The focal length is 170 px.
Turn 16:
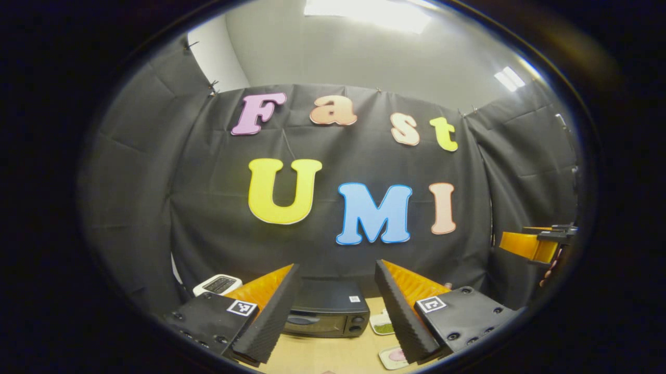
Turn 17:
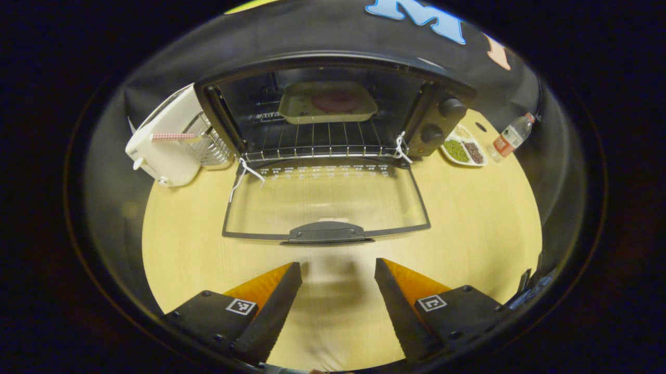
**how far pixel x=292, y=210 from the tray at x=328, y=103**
21.4 cm

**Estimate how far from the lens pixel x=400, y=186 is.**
26.1 cm

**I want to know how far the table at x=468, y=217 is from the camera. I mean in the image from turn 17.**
23.3 cm

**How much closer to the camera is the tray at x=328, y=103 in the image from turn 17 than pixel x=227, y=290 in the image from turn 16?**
14.9 cm

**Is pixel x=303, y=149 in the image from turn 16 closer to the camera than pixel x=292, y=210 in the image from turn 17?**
no

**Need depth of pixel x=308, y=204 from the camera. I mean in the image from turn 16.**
70.5 cm

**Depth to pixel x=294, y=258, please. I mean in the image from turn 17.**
20.7 cm

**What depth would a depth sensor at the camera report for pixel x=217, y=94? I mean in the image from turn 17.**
13.0 cm

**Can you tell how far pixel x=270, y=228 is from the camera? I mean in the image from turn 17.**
22.5 cm

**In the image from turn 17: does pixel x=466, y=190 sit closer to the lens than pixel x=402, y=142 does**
no

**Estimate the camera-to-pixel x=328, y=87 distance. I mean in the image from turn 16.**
82.6 cm

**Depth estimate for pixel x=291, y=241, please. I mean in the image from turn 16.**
68.6 cm

